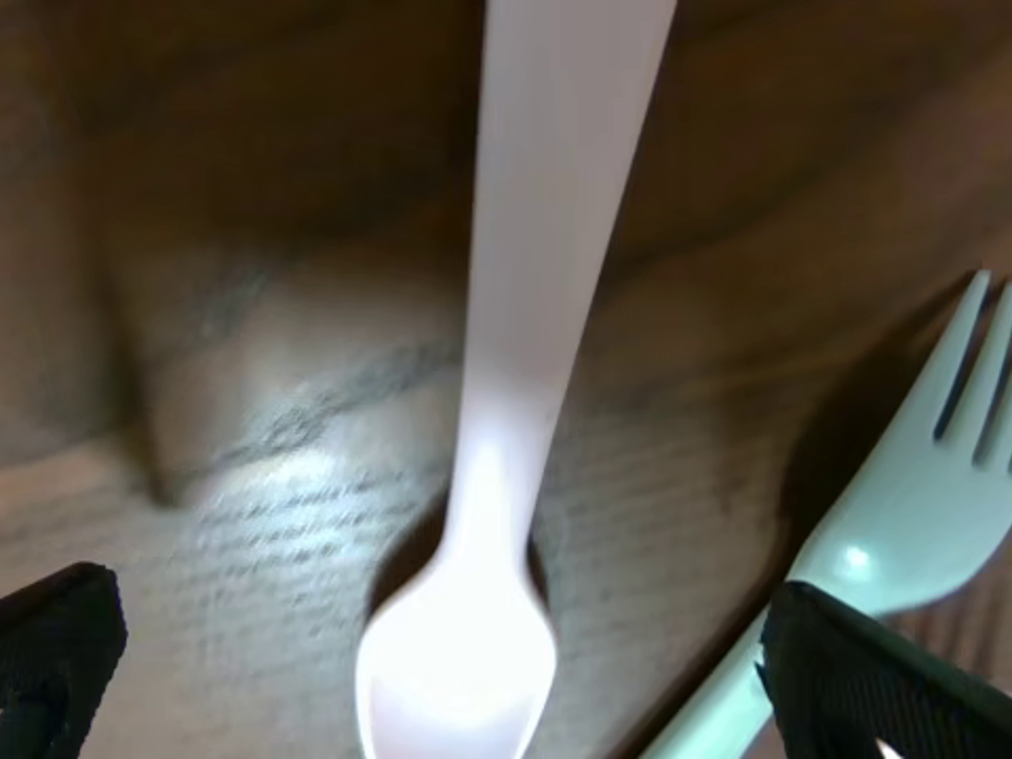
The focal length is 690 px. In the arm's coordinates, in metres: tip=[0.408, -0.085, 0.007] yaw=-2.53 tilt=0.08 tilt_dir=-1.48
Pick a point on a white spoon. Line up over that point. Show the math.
White spoon: pixel (454, 675)
Spot straight below the gripper: (432, 561)
Gap right in the picture ≈ 0.004 m
Gap up in the picture ≈ -0.024 m
Picture right, in the arm's axes = (cos(yaw), sin(yaw)) = (cos(-2.53), sin(-2.53)) = (-0.819, -0.574)
Picture up, in the arm's axes = (-sin(yaw), cos(yaw)) = (0.574, -0.819)
Move = gap right * picture right + gap up * picture up = 0.004 * (-0.819, -0.574) + (-0.024) * (0.574, -0.819) = (-0.017, 0.017) m
New position = tip + move = (0.408, -0.085) + (-0.017, 0.017) = (0.391, -0.068) m
Distance to move = sqrt((-0.017)^2 + 0.017^2) = 0.024 m
Lined up before moving (within 0.02 m)? 0.024 >= 0.02, so no
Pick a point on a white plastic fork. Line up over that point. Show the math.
White plastic fork: pixel (913, 528)
Spot straight below the gripper: (432, 561)
Gap right in the picture ≈ 0.068 m
Gap up in the picture ≈ 0.012 m
Picture right, in the arm's axes = (cos(yaw), sin(yaw)) = (cos(-2.53), sin(-2.53)) = (-0.819, -0.574)
Picture up, in the arm's axes = (-sin(yaw), cos(yaw)) = (0.574, -0.819)
Move = gap right * picture right + gap up * picture up = 0.068 * (-0.819, -0.574) + 0.012 * (0.574, -0.819) = (-0.049, -0.049) m
New position = tip + move = (0.408, -0.085) + (-0.049, -0.049) = (0.359, -0.134) m
Distance to move = sqrt((-0.049)^2 + (-0.049)^2) = 0.069 m
Lined up before moving (within 0.02 m)? 0.069 >= 0.02, so no
